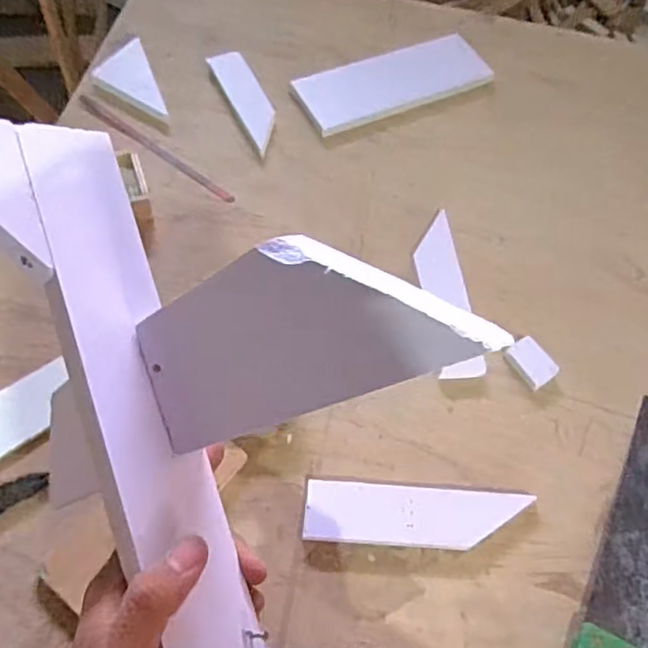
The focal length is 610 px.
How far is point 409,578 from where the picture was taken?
0.649 meters

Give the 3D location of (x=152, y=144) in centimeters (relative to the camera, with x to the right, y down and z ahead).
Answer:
(-25.9, -27.1, 92.0)

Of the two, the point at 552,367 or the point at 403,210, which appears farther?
the point at 403,210

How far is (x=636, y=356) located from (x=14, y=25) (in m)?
1.608

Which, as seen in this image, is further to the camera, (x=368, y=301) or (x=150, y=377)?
(x=150, y=377)

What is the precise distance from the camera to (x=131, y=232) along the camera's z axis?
32.9 centimetres

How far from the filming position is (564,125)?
3.426 feet

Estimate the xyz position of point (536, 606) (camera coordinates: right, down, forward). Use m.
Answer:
(0.227, 0.302, 0.652)

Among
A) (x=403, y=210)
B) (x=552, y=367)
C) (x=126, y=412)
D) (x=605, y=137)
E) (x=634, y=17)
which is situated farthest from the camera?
(x=634, y=17)

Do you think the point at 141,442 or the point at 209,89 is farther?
the point at 209,89

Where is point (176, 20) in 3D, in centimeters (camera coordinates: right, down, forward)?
(-24.5, -50.4, 101.6)

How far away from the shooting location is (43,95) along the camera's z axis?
1.657 m

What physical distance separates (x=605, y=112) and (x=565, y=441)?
639 millimetres

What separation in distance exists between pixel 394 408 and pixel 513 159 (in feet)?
1.657

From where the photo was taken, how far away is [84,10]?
5.979 ft

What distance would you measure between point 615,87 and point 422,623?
3.252ft

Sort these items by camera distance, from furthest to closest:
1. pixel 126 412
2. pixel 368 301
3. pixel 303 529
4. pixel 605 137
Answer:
pixel 605 137 → pixel 303 529 → pixel 126 412 → pixel 368 301

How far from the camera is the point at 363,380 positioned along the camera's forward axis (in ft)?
0.720

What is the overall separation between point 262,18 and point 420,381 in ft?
2.293

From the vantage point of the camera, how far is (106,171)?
0.329m

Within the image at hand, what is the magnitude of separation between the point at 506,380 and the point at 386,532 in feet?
0.815

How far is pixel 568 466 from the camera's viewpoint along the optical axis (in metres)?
0.728

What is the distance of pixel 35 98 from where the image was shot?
5.430 ft
